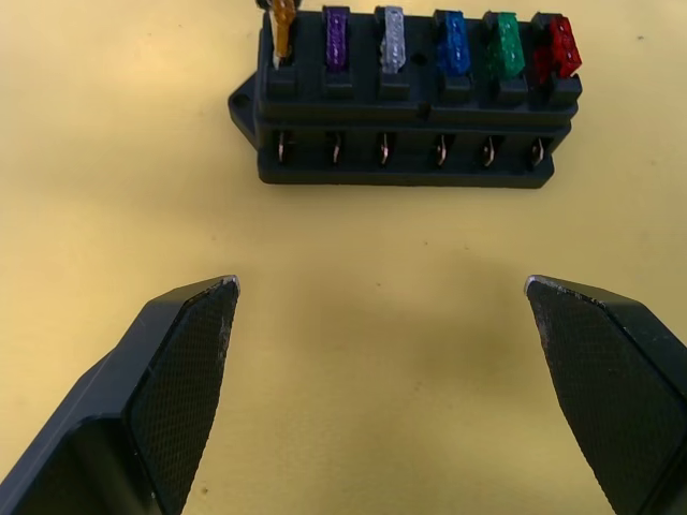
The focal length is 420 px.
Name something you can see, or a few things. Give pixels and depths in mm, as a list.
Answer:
- fuse box (413, 103): 112 mm

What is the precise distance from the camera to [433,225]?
0.131m

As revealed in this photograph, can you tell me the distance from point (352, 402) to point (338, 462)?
14 millimetres

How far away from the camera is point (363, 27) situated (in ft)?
0.391

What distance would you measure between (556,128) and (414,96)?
0.042 m

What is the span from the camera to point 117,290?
4.55 inches

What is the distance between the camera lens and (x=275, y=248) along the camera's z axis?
12.4 cm

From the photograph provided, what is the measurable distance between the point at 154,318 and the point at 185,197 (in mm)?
66

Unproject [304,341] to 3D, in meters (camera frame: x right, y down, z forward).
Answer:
(-0.010, 0.023, 0.113)

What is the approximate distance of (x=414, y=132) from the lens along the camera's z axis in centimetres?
11.7

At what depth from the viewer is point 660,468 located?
2.41 inches

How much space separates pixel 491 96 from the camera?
11.4 centimetres

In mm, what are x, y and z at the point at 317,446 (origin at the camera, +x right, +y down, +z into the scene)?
(-6, 47, 104)

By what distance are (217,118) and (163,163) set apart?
0.023m

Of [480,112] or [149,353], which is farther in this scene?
[480,112]

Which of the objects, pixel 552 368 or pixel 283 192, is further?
pixel 283 192

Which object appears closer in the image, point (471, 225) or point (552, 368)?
point (552, 368)

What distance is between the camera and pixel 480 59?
118 mm
